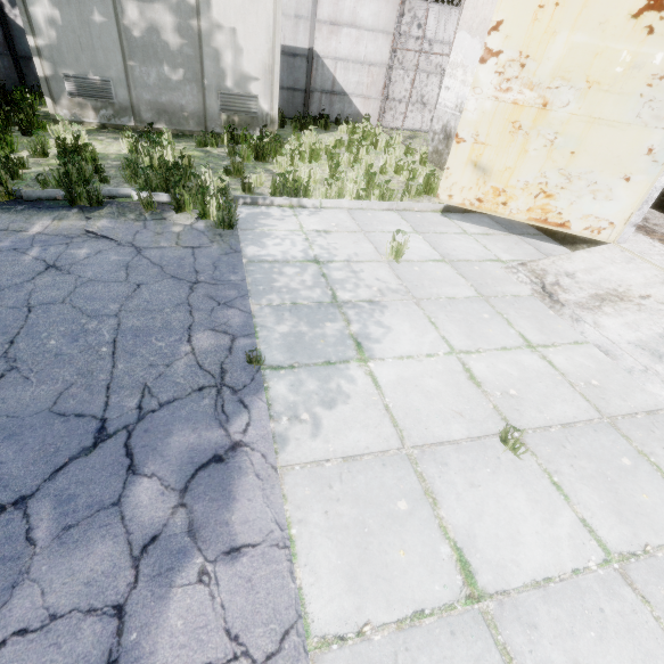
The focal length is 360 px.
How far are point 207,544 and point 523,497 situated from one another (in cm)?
215

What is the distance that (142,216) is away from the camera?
17.6 feet

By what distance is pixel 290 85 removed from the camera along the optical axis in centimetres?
1278

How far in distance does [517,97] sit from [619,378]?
409cm

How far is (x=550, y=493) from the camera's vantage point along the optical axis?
8.74 ft

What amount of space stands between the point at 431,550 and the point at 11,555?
2353 millimetres

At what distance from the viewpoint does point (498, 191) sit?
19.8 feet

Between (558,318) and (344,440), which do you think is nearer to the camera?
(344,440)

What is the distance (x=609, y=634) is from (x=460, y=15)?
11.8m

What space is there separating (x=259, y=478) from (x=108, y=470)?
973 millimetres

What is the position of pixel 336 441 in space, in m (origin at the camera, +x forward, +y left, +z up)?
(2.75, -0.03, -0.83)

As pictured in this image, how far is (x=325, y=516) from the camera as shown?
2288mm

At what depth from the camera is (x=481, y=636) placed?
75.5 inches

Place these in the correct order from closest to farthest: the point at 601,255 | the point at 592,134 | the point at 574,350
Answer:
1. the point at 574,350
2. the point at 592,134
3. the point at 601,255

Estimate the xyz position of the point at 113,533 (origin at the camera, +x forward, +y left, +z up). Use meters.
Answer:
(2.03, 1.26, -1.16)

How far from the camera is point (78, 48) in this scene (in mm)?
8062

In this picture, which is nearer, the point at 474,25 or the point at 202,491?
the point at 202,491

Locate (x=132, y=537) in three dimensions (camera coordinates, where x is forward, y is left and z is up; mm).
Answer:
(2031, 1147, -1179)

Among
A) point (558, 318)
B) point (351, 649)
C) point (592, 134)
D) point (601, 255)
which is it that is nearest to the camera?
point (351, 649)

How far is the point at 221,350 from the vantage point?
3.35 m

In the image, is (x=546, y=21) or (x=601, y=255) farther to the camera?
(x=601, y=255)

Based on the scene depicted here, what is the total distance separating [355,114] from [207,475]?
14.8 meters

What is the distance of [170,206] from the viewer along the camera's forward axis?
5781mm
